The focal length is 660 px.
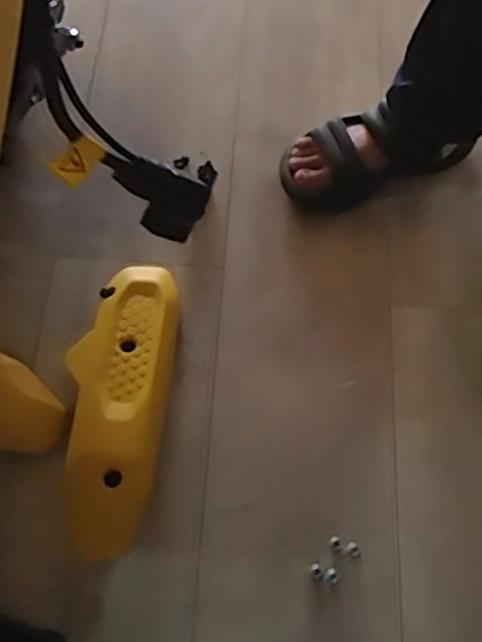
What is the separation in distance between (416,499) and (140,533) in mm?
278

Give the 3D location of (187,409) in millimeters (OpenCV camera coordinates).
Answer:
(-56, 94, 707)

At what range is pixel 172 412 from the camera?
2.322 ft

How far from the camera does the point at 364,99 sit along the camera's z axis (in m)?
0.90

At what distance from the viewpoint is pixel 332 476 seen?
68.6 centimetres

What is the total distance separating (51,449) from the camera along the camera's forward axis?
70.2 cm

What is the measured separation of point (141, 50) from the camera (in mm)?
903

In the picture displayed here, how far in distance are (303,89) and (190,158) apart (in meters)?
0.21

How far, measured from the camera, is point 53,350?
739 millimetres

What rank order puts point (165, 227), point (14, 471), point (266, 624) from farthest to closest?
point (14, 471)
point (266, 624)
point (165, 227)

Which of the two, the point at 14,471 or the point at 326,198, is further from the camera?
the point at 326,198

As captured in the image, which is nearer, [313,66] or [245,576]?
[245,576]

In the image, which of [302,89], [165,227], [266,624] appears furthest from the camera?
[302,89]

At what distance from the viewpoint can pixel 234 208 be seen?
2.610ft

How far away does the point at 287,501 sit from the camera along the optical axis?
0.68m

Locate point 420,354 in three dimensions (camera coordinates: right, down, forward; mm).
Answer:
(204, 38, 738)

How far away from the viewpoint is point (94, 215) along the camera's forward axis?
0.78 metres

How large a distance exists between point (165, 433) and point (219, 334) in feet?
0.39

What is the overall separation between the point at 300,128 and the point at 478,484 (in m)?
0.50

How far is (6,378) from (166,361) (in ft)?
0.54

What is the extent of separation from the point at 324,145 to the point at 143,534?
19.30 inches

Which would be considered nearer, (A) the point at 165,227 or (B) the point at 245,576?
(A) the point at 165,227

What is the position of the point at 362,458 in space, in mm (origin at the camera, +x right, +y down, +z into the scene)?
(128, 144, 691)
